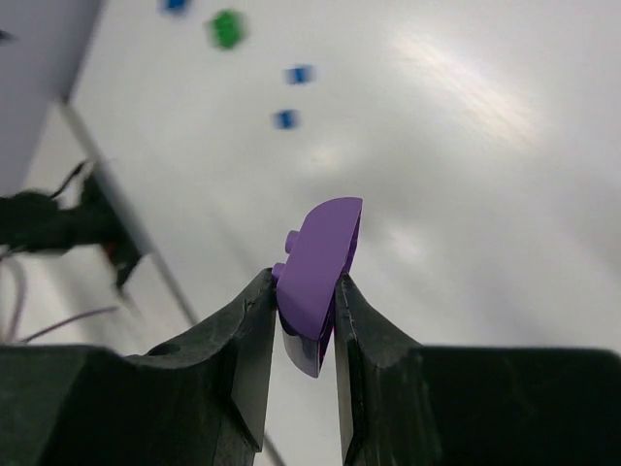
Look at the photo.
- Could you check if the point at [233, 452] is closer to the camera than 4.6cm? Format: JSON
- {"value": false}
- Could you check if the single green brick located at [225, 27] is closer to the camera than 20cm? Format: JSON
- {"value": false}
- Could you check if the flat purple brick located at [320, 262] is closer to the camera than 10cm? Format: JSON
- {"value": false}
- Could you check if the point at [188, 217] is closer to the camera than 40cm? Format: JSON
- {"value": false}
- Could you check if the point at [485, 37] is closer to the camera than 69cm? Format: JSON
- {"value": true}
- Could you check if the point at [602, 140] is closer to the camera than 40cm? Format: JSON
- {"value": true}
